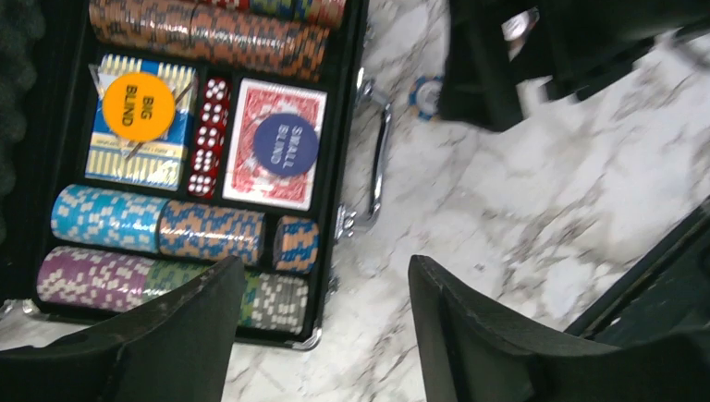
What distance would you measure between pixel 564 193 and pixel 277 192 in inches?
9.90

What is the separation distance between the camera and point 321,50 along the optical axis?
289 mm

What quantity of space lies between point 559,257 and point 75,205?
38.3 cm

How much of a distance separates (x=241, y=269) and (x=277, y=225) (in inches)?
6.30

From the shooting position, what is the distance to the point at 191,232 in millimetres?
270

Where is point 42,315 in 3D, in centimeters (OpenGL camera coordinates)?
(-21.5, -7.9, -26.6)

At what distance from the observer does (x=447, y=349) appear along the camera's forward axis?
96mm

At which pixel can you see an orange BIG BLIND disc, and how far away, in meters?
(139, 105), 0.278 meters

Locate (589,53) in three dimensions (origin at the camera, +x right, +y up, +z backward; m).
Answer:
(0.113, 0.071, -0.195)

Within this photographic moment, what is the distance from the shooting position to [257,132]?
0.292 m

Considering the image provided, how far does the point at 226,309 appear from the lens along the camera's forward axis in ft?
0.400

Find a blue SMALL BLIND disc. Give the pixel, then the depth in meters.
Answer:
[284,145], 0.294 meters

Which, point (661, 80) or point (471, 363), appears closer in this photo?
point (471, 363)

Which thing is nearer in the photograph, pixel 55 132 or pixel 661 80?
pixel 55 132

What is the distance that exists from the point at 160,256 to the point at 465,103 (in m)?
0.235

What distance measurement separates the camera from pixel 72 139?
27.5 centimetres

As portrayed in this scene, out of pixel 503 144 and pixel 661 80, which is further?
pixel 661 80

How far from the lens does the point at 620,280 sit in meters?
0.361

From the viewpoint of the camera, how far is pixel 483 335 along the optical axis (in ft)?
0.245
